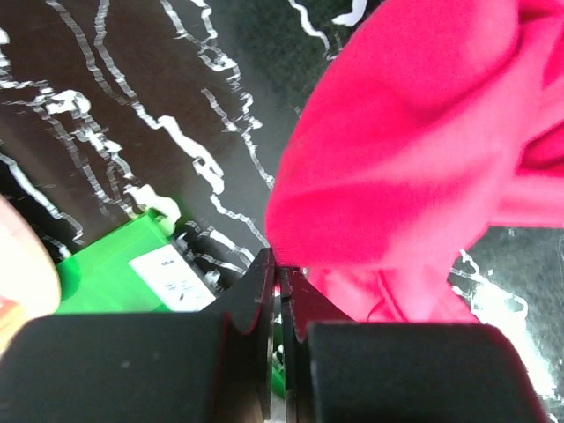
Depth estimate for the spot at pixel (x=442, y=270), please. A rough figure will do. I'd say 6 in.
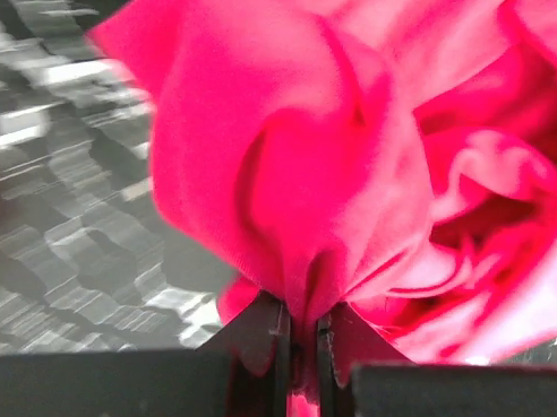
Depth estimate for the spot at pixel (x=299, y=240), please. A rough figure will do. I'd say 4 in.
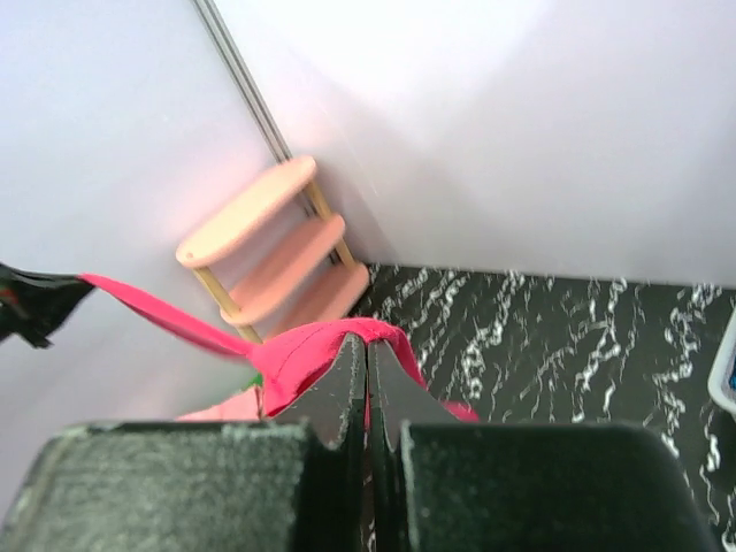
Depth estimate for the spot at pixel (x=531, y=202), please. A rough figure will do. I'd say 35 in.
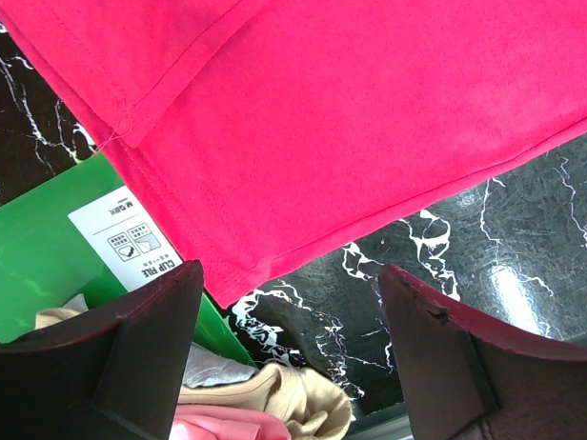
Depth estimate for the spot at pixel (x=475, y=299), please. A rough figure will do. I'd say 10 in.
